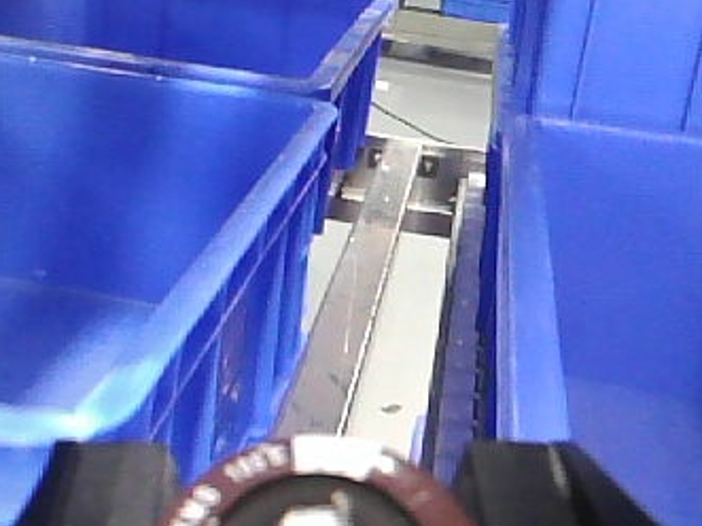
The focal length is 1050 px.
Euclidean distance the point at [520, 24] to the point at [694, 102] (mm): 122
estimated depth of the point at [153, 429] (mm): 331
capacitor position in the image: Not in frame
